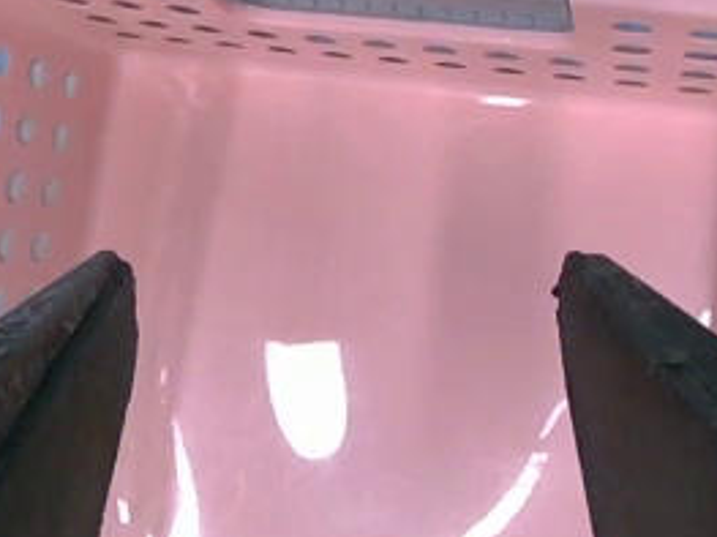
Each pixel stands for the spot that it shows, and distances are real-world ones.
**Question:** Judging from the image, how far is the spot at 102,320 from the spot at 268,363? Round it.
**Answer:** 7 inches

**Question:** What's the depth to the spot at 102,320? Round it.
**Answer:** 5 inches

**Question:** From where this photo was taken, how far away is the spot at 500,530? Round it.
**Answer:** 11 inches

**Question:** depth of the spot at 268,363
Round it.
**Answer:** 12 inches

